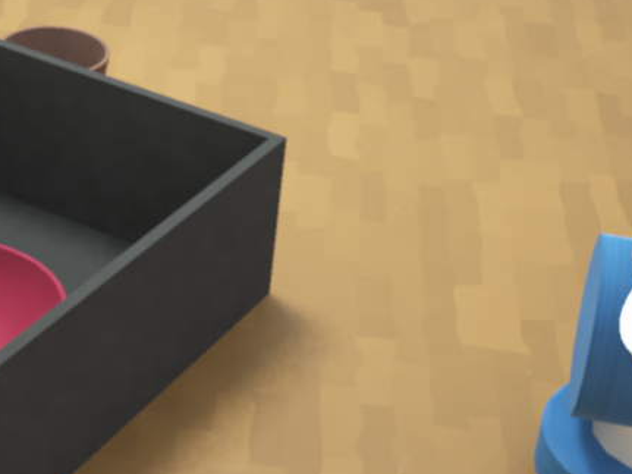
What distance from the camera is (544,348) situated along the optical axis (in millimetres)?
1175

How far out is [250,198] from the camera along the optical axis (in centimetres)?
111.4

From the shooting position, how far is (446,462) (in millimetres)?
1060

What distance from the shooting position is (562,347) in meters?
1.179

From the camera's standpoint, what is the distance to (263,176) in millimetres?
1121

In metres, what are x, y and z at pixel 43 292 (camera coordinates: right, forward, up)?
(-0.172, 1.107, -0.035)

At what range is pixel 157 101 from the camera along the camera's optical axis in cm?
116.1

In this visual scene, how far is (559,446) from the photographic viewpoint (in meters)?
1.028

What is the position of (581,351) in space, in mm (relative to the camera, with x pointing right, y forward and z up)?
(150, 1010, -65)

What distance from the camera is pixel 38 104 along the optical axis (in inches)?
47.69

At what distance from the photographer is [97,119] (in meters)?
1.192
